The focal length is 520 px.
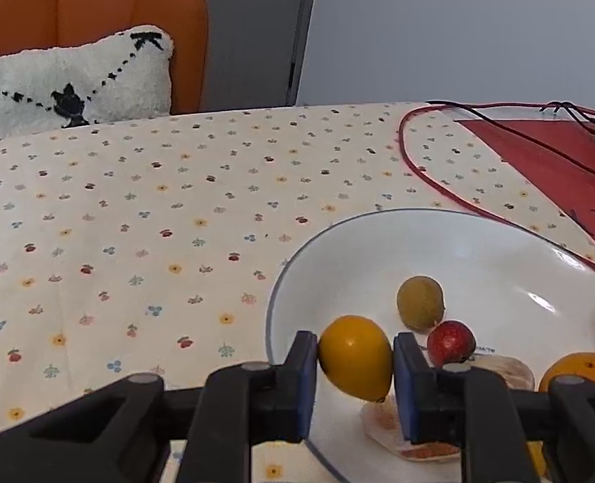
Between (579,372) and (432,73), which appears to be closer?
(579,372)

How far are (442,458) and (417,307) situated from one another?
8.3 centimetres

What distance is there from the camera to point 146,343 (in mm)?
249

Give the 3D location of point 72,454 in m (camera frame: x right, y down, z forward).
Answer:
(-0.034, 0.032, 0.068)

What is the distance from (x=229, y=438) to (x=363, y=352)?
0.075m

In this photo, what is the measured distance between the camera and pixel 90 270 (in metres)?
0.283

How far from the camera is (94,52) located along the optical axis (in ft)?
2.250

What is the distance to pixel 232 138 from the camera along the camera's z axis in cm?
42.7

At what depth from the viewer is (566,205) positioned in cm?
41.6

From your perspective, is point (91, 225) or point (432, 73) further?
point (432, 73)

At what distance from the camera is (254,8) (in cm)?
175.2

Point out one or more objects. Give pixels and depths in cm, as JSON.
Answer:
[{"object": "small yellow-orange citrus", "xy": [354, 359], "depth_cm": 14.7}, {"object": "white plate", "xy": [511, 248], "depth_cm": 29.5}, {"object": "small red fruit", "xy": [451, 341], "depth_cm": 23.9}, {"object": "olive-brown kiwi", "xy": [420, 302], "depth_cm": 26.0}, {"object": "dotted tablecloth", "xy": [49, 231], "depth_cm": 30.5}]

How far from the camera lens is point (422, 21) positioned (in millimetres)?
1269

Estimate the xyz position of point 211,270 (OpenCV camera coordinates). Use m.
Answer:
(-0.050, 0.017, 0.298)

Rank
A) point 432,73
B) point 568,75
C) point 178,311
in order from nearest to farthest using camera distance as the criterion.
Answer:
point 178,311 < point 568,75 < point 432,73

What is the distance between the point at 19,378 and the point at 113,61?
586 mm

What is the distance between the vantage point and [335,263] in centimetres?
26.9

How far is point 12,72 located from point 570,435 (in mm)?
739
